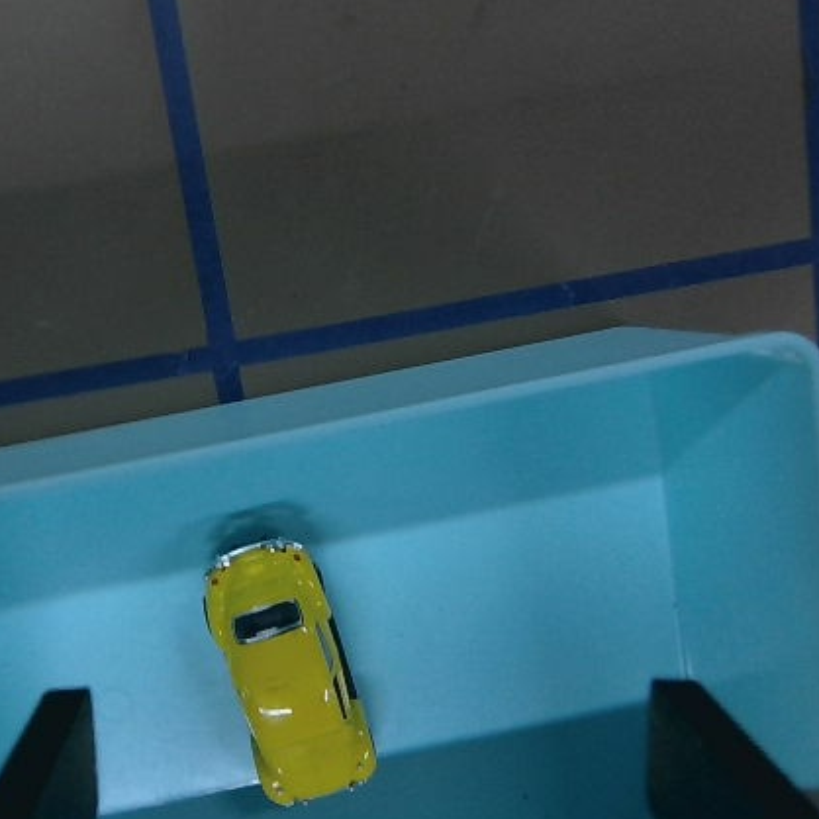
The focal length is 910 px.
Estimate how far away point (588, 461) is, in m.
0.373
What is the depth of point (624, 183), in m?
0.357
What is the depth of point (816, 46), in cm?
35.1
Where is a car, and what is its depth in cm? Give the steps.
Pixel: (265, 602)
Endpoints: (245, 544), (327, 794)
Span in pixels = sqrt((327 - 245)^2 + (794 - 544)^2) = 263 px
True span ≈ 10.3 cm
Distance from the camera = focal length * true span / span in pixels = 910 * 10.3 / 263 = 35.6 cm
